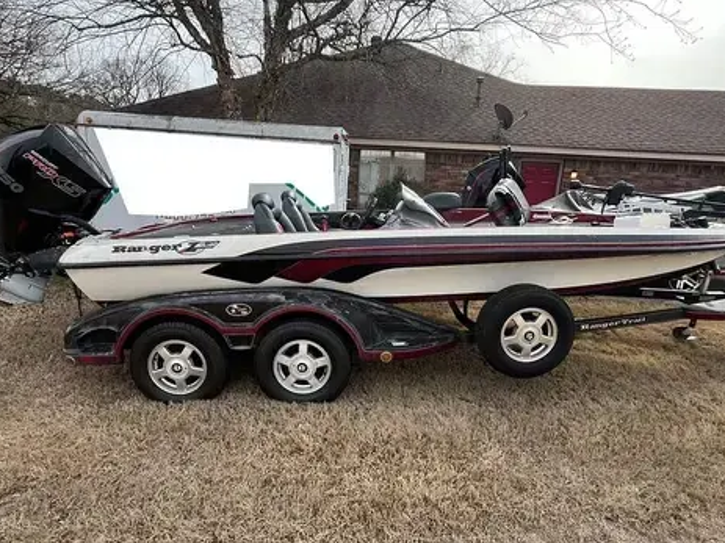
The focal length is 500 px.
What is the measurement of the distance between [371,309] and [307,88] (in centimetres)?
1256

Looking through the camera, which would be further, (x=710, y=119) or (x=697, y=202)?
(x=710, y=119)

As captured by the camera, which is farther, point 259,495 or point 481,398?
point 481,398

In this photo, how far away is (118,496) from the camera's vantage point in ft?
7.61

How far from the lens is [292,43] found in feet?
36.2

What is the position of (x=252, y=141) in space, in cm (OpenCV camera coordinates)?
(-145, -173, 672)

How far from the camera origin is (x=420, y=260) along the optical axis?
10.3ft

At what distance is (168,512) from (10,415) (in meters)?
1.53

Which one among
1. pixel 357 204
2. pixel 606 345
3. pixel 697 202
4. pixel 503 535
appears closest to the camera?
pixel 503 535

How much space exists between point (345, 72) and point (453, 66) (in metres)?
3.59

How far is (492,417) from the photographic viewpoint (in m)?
3.08

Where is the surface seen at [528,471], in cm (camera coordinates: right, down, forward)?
(84, 102, 253)

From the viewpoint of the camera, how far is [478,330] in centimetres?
311

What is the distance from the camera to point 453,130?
13314 millimetres

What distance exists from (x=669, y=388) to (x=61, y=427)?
3.93 meters

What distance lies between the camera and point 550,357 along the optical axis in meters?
3.13

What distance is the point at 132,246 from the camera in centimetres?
323

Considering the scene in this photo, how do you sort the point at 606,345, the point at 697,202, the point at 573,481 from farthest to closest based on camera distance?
the point at 697,202 → the point at 606,345 → the point at 573,481

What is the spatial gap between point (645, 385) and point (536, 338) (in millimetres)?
1087

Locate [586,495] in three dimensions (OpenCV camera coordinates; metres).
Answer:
(1.06, 1.06, 2.36)

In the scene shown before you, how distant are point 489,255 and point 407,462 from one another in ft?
4.33

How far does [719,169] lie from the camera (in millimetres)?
12847

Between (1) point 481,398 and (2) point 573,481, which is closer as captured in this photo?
(2) point 573,481
